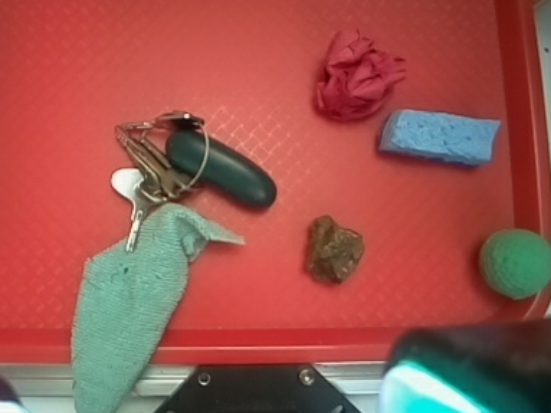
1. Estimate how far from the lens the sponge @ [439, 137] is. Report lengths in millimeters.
294 millimeters
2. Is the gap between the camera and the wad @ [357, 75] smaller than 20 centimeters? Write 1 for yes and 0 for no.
0
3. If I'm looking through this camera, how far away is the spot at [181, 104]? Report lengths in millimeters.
290 millimeters
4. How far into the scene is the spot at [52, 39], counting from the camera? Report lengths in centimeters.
28.3 centimeters
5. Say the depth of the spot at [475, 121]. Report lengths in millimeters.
299 millimeters
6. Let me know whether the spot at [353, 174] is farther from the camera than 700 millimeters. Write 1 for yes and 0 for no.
0
